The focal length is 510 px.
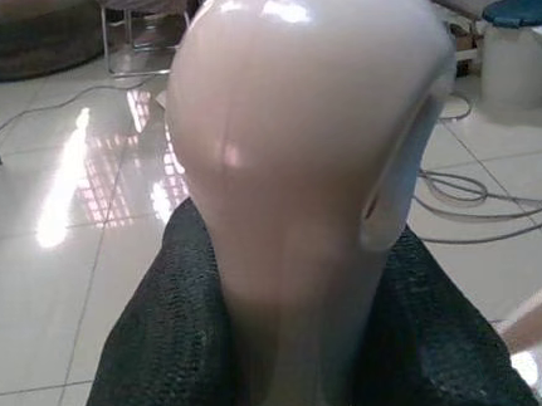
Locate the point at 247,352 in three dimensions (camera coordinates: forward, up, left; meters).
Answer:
(0.067, -0.019, 0.003)

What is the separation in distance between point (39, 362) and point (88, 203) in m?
0.52

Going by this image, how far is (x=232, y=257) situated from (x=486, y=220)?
1169 millimetres

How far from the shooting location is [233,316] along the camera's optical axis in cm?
6.6

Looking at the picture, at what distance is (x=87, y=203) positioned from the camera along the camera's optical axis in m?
1.39

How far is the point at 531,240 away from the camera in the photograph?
1.07 metres

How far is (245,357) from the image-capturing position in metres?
0.07

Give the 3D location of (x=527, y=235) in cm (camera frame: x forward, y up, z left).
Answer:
(108.1, -6.6, -52.6)

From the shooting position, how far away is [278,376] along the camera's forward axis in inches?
2.73

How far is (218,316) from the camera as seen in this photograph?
0.07m

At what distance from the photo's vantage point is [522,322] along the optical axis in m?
0.45

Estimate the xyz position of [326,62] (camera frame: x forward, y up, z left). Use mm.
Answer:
(65, 18, -7)

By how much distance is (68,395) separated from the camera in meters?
0.91

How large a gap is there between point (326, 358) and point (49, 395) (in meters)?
0.99

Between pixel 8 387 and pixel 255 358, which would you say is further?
pixel 8 387

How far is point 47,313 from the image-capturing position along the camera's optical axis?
1074 mm

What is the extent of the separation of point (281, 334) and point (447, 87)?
44 millimetres
